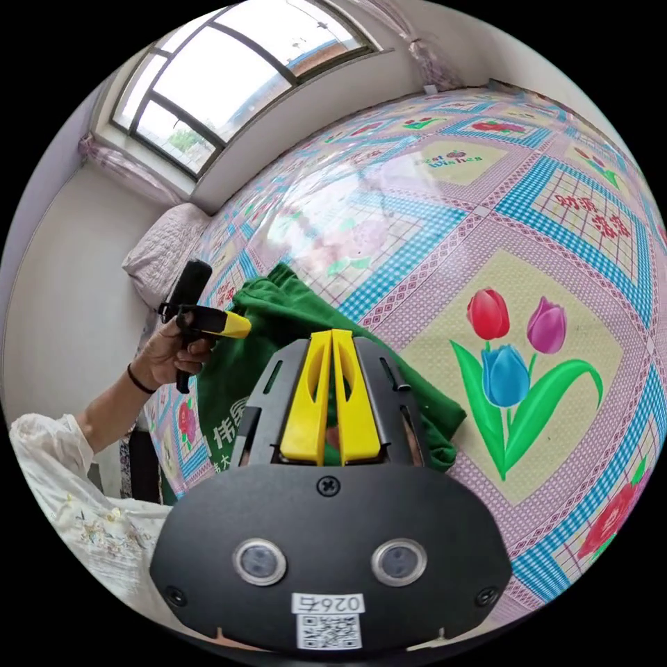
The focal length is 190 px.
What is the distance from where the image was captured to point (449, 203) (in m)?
0.23

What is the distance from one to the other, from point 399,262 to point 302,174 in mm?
719

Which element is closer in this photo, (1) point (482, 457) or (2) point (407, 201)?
(1) point (482, 457)

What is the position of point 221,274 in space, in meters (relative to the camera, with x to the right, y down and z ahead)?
(-0.429, -0.243, 0.649)

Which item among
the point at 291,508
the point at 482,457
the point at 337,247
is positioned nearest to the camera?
the point at 291,508

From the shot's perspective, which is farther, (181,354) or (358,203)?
(358,203)

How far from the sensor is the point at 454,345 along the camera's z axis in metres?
0.17

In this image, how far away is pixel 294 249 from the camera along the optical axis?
403 mm

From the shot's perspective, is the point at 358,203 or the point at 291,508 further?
the point at 358,203

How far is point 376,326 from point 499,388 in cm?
14.8

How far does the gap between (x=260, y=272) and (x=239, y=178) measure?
1819 mm

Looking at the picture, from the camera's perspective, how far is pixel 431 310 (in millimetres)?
199

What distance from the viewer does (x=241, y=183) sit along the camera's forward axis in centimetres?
144.0

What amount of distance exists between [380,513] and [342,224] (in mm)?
407

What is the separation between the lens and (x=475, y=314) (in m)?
0.17

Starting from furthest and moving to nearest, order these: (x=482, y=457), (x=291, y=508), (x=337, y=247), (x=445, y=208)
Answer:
(x=337, y=247) → (x=445, y=208) → (x=482, y=457) → (x=291, y=508)

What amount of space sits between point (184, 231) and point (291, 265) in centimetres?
211.4

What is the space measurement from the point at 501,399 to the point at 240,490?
19.6cm

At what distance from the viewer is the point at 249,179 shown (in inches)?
55.40

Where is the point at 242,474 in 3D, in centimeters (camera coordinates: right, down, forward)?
(-2.7, 4.0, 4.6)

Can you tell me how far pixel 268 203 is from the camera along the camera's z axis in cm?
68.1

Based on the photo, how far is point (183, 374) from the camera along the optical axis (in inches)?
9.87

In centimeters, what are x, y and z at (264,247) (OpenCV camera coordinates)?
(-20.3, -25.9, 50.6)
